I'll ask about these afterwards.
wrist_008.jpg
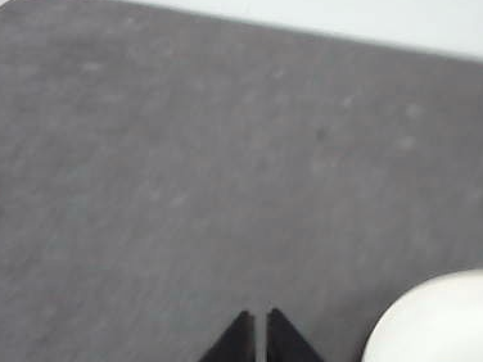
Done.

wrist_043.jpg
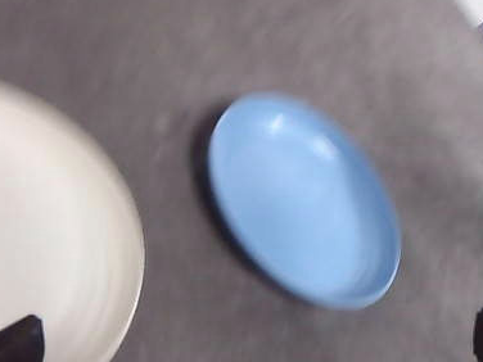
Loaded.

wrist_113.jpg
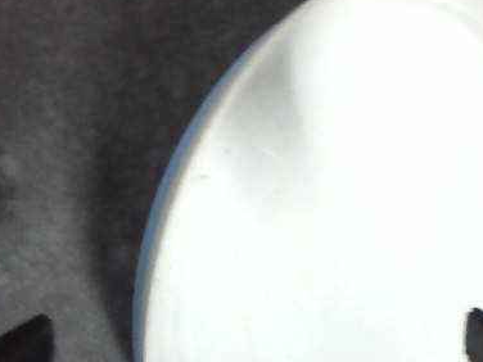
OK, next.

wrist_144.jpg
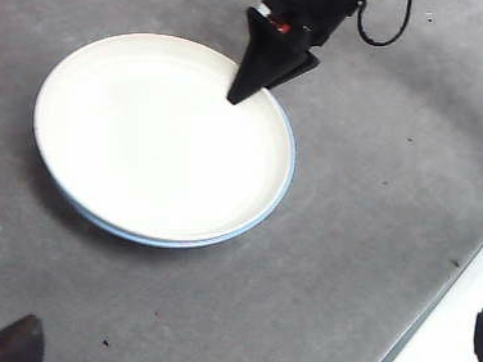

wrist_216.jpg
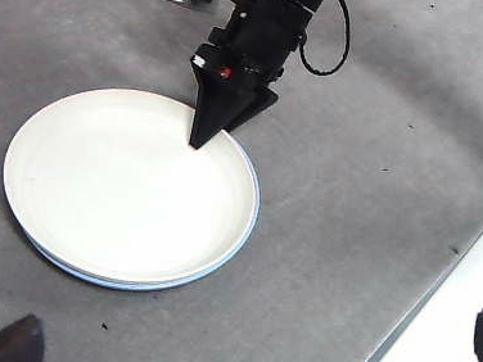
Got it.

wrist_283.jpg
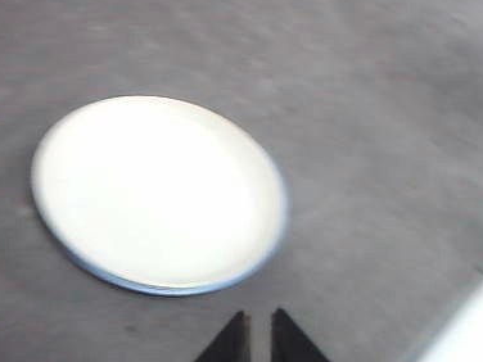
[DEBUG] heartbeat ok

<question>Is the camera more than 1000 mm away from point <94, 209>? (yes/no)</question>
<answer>No</answer>
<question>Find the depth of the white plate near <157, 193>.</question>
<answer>514 mm</answer>
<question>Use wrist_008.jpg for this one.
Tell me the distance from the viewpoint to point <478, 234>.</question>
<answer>392 mm</answer>
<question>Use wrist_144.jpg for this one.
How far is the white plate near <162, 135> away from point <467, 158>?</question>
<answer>343 mm</answer>
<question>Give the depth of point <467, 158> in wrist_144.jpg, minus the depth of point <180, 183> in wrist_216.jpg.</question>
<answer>123 mm</answer>
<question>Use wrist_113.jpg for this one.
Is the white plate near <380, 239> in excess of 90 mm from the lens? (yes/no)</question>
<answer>Yes</answer>
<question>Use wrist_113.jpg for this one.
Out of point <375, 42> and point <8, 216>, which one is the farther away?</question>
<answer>Point <375, 42></answer>
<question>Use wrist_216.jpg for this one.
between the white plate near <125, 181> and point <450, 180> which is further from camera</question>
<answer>Point <450, 180></answer>
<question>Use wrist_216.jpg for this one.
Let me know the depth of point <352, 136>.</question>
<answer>613 mm</answer>
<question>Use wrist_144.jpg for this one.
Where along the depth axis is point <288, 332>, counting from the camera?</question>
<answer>462 mm</answer>
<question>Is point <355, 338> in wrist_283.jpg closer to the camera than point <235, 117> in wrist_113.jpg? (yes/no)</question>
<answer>No</answer>
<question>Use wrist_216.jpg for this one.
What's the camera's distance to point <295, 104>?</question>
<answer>627 mm</answer>
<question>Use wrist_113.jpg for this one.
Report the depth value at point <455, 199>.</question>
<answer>225 mm</answer>
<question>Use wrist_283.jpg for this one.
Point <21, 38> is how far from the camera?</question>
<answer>623 mm</answer>
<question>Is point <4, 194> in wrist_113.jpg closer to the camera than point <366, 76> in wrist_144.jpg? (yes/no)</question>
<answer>Yes</answer>
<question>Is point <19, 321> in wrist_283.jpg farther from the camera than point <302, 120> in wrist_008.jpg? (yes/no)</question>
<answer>No</answer>
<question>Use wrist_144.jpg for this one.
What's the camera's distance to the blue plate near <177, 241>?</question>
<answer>448 mm</answer>
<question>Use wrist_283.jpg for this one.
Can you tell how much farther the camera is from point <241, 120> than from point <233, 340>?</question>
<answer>497 mm</answer>
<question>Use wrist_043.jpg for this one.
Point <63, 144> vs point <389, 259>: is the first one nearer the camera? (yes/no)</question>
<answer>Yes</answer>
